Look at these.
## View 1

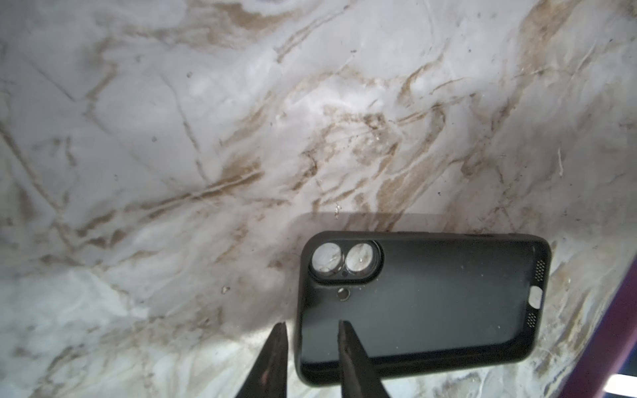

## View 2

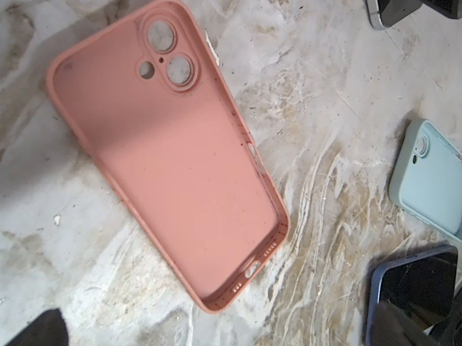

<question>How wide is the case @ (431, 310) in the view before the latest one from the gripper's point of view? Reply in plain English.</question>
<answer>Close to 7.8 centimeters.</answer>
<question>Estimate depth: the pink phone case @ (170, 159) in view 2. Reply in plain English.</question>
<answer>Depth: 17.2 centimeters.</answer>
